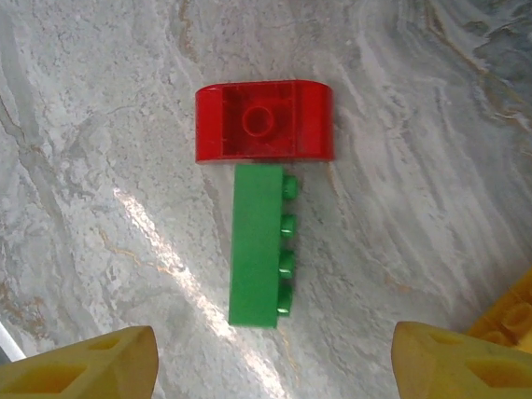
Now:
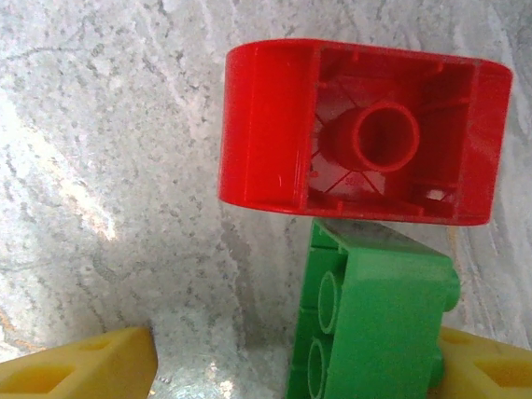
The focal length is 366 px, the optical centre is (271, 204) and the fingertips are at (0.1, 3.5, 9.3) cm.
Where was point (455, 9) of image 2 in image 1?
[312, 57]
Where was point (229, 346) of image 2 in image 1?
[211, 247]
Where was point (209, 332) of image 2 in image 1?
[200, 239]
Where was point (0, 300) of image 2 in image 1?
[103, 227]
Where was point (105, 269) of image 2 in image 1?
[150, 209]
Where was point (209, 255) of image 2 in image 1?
[198, 197]
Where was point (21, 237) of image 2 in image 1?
[113, 194]
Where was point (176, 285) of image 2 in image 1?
[183, 214]
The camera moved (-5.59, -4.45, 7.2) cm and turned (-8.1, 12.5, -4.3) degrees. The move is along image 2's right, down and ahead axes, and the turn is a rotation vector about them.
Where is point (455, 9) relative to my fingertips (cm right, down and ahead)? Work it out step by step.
In image 1: (312, 57)
Lens distortion: small
Without the rotation = (312, 57) rotated by (8.1, -12.5, 4.3) degrees = (246, -6)
Parallax in x = 246 - 455 = -209 px
Pixels from centre = 246 - 271 = -25 px
Depth = (focal length * move right - pixels from centre * move ahead) / parallax = (366 * (-5.59) - (-25) * 7.2) / (-209) = (-2045.94 - (-180)) / (-209) = -1865.94 / (-209) = 8.9 cm
Right of the camera = (x - centre x) * depth / focal length = (455 - 271) * 8.9 / 366 = 4.5 cm
Down from the camera = (y - centre y) * depth / focal length = (9 - 204) * 8.9 / 366 = -4.7 cm
Offset = (right, down, depth) - fingertips = (4.5, -4.7, 8.9) - (0.1, 3.5, 9.3) = (4.4, -8.2, -0.4) cm
Between the fingers? no
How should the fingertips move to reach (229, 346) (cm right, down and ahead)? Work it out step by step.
In image 1: (211, 247)
Lens distortion: small
Without the rotation = (211, 247) rotated by (8.1, -12.5, 4.3) degrees = (124, 188)
Parallax in y = 188 - 346 = -158 px
Pixels from centre = 188 - 204 = -16 px
Depth = (focal length * move down - pixels from centre * move ahead) / parallax = (366 * (-4.45) - (-16) * 7.2) / (-158) = (-1628.7 - (-115.2)) / (-158) = -1513.5 / (-158) = 9.6 cm
Right of the camera = (x - centre x) * depth / focal length = (229 - 271) * 9.6 / 366 = -1.1 cm
Down from the camera = (y - centre y) * depth / focal length = (346 - 204) * 9.6 / 366 = 3.7 cm
Offset = (right, down, depth) - fingertips = (-1.1, 3.7, 9.6) - (0.1, 3.5, 9.3) = (-1.2, 0.2, 0.3) cm
Between the fingers? yes
